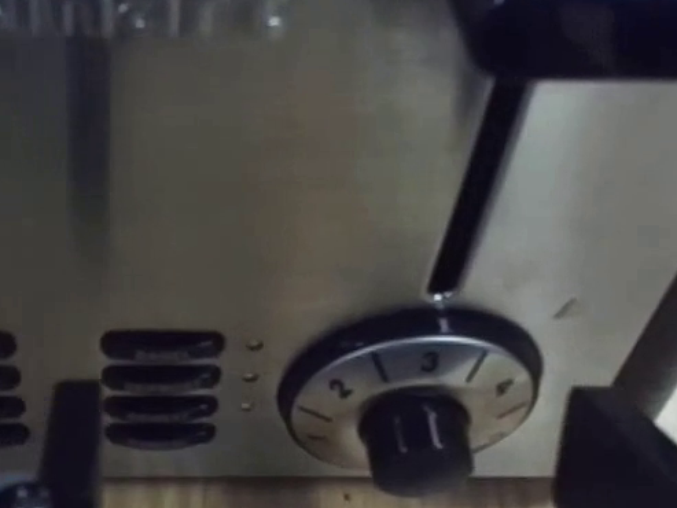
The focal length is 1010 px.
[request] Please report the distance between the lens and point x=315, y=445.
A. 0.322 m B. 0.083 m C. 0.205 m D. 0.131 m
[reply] C
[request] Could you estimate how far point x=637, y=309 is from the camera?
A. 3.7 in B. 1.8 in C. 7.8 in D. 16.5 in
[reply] C
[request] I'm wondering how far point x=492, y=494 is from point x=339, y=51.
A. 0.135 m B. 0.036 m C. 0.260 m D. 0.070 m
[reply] A
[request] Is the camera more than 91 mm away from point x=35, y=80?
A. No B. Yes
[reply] B
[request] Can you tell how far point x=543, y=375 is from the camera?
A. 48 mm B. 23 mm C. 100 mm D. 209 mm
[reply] D
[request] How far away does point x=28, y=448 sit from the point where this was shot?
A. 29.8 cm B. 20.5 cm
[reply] B
